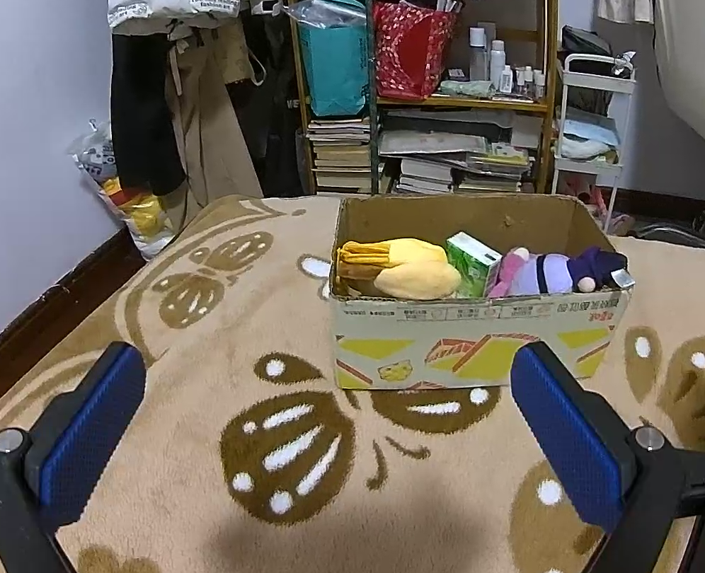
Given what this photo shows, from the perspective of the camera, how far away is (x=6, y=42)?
720mm

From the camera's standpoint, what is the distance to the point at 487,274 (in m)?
0.381

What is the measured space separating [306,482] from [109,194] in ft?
3.470

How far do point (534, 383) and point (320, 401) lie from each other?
0.940 ft

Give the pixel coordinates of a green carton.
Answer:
(471, 262)

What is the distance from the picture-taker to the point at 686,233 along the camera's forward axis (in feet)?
3.516

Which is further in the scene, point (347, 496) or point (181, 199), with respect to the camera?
point (181, 199)

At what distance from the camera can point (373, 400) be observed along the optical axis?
37.0cm

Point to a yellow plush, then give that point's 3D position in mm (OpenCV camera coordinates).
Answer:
(403, 269), at (33, -11, 288)

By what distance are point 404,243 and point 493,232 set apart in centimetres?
17.0

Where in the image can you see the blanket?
[208,466]

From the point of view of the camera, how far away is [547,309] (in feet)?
0.988

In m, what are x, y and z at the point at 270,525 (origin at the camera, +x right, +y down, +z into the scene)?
(-0.056, 0.179, 0.284)

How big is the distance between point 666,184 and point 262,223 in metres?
1.394

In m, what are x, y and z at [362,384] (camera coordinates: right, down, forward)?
(0.009, 0.084, 0.368)

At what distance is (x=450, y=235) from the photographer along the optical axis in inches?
16.97

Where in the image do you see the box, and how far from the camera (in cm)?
(477, 317), 30.7 cm

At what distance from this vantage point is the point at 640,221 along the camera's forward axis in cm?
123.7

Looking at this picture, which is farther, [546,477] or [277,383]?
[277,383]

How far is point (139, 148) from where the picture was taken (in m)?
1.001

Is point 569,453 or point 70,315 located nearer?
point 569,453

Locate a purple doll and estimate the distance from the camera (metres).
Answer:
(562, 271), 0.316 metres
